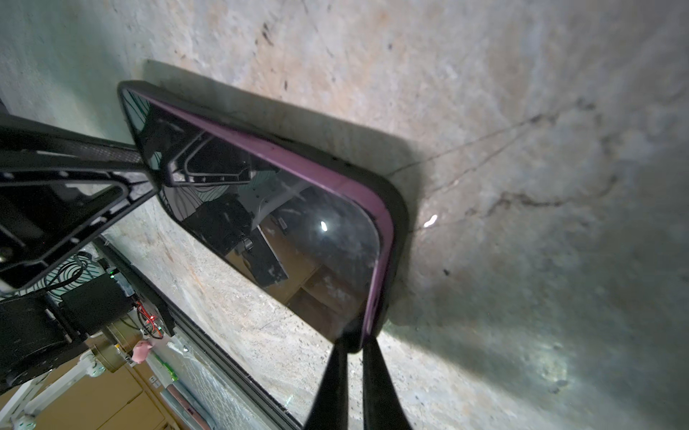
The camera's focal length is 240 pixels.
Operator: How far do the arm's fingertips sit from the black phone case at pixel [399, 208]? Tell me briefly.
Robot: My estimate: 59 millimeters.
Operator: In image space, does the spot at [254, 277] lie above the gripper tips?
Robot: Yes.
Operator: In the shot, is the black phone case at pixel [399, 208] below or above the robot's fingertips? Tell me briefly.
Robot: In the shot, the black phone case at pixel [399, 208] is above the robot's fingertips.
